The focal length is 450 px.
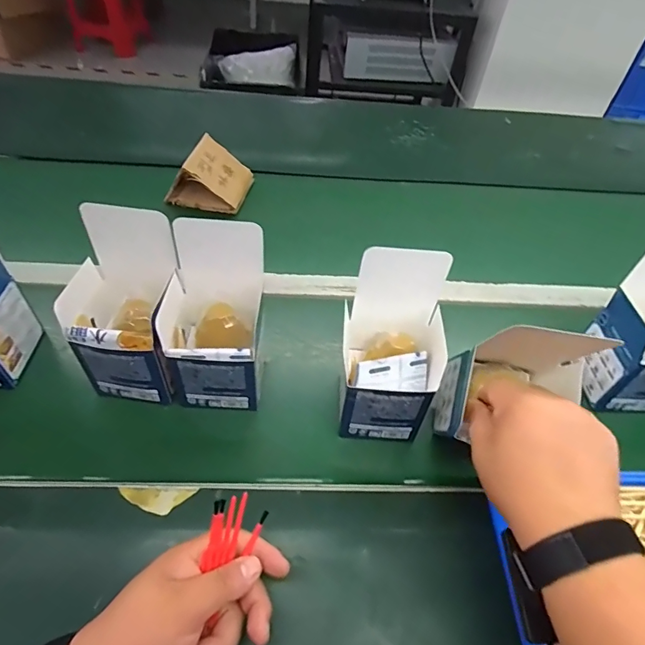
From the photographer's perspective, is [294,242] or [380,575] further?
[294,242]

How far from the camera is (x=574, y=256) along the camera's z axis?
833 millimetres

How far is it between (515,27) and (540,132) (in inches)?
45.19

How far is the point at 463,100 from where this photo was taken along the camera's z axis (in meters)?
2.01

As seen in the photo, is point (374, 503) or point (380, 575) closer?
point (380, 575)

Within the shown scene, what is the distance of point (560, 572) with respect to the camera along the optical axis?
0.857ft

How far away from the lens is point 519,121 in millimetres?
975

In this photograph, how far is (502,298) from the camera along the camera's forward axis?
61.9 centimetres

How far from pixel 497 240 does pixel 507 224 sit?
0.04 metres

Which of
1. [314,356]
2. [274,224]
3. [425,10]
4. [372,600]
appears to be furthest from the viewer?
[425,10]

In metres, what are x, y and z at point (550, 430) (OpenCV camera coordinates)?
(0.152, 0.072, 0.295)

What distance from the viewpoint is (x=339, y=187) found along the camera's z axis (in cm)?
81.9

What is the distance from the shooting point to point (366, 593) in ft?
1.21

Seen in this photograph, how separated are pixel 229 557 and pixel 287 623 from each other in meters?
0.08

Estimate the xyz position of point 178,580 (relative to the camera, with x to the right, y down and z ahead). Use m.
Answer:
(-0.097, 0.173, 0.298)

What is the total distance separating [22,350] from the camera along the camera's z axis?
47.2 cm

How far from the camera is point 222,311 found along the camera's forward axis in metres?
0.44

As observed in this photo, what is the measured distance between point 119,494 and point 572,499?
36.8 centimetres

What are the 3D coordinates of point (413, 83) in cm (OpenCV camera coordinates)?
(41.3, -108.5, 202.1)

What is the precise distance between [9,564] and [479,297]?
1.925ft

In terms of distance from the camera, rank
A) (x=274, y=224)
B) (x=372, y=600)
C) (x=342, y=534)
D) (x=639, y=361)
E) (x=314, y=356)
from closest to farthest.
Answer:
(x=372, y=600) < (x=342, y=534) < (x=639, y=361) < (x=314, y=356) < (x=274, y=224)

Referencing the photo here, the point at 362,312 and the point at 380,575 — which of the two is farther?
the point at 362,312

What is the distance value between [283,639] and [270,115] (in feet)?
2.73
